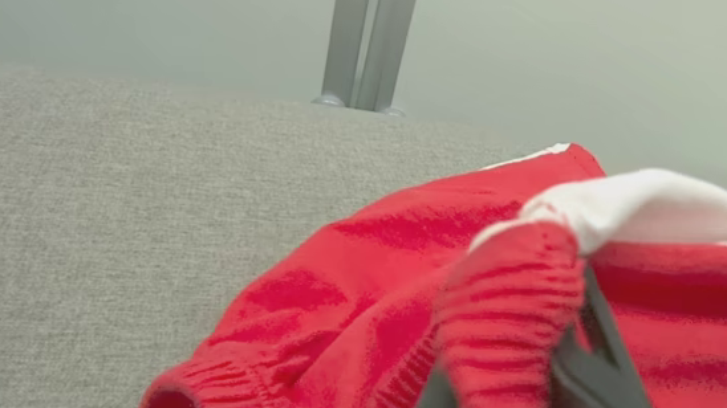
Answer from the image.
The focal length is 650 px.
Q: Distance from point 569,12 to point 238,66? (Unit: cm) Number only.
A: 36
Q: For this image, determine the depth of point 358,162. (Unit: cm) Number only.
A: 36
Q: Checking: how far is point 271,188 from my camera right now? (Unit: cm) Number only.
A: 32
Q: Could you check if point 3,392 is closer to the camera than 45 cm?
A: Yep
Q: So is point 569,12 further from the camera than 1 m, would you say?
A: Nope
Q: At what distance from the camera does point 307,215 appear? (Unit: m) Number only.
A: 0.31
